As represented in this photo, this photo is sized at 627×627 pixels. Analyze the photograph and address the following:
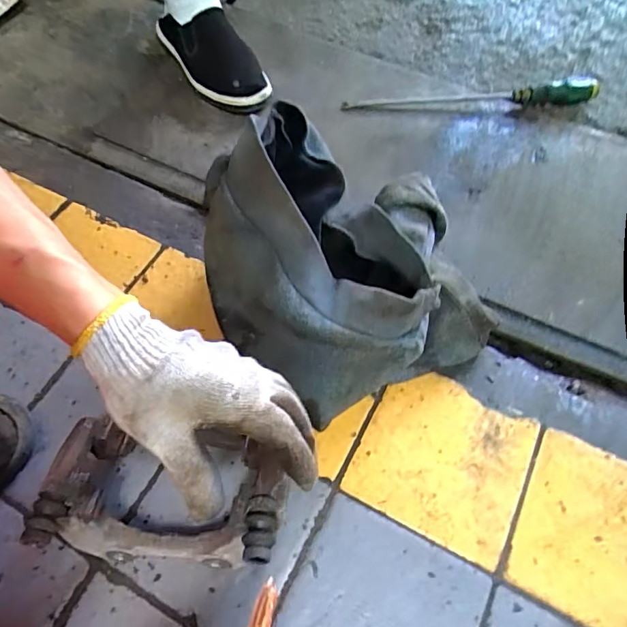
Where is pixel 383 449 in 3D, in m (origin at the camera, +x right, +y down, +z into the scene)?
(0.067, 0.130, 0.448)

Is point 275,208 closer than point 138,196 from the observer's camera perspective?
Yes

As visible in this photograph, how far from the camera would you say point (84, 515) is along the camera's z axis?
14.88 inches

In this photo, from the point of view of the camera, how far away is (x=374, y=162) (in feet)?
2.181

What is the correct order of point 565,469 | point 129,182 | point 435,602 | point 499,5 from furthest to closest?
1. point 499,5
2. point 129,182
3. point 565,469
4. point 435,602

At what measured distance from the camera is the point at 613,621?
0.381 metres

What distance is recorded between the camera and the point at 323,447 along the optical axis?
1.478 ft

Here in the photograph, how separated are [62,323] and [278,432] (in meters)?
0.160

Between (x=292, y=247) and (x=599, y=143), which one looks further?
(x=599, y=143)

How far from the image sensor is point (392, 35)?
2.654 feet

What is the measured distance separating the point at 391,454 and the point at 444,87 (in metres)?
0.584

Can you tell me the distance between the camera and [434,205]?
0.510 meters

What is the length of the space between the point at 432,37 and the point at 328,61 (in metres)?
0.199

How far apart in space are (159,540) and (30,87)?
717mm

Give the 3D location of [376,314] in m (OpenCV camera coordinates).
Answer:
(0.057, 0.001, 0.421)

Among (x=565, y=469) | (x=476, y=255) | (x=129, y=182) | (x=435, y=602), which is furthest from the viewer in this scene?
(x=129, y=182)

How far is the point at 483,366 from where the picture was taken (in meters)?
0.503

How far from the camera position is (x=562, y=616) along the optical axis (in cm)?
38.4

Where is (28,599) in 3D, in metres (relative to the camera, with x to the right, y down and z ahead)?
(-0.240, 0.241, 0.394)

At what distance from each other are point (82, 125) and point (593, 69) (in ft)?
2.649

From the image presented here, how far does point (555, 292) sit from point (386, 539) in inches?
13.87

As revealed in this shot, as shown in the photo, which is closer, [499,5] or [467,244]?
[467,244]

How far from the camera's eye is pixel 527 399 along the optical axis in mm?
477
